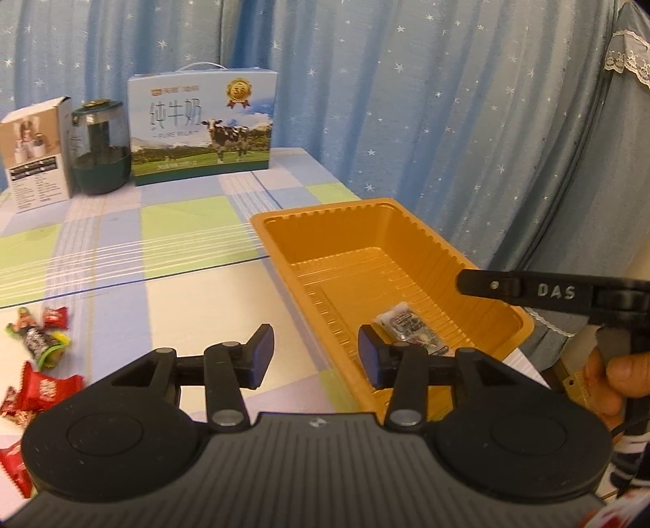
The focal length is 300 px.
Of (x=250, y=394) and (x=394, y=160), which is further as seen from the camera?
(x=394, y=160)

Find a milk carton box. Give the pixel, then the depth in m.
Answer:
(202, 126), 0.485 m

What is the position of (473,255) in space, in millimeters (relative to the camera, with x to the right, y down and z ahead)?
(601, -8, 1066)

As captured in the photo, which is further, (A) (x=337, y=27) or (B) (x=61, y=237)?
(A) (x=337, y=27)

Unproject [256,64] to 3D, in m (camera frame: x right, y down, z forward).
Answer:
(-0.156, -0.491, 0.653)

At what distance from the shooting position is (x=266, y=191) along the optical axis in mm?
524

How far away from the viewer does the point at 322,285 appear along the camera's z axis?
1.179ft

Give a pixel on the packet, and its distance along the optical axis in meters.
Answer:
[406, 325], 0.297 meters

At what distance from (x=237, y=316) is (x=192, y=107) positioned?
382 millimetres

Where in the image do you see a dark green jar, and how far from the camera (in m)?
(99, 150), 0.407 m

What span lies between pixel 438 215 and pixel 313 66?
2.294 ft

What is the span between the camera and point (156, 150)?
0.466 metres

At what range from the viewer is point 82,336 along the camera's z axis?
237mm

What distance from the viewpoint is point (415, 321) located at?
304 mm

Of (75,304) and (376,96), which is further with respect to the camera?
(376,96)

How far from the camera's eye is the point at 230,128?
512 millimetres

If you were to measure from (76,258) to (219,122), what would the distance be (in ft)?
1.112

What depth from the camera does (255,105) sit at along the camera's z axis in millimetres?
508

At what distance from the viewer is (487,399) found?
0.061m

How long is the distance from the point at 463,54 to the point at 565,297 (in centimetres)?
89.9

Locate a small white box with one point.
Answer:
(36, 159)
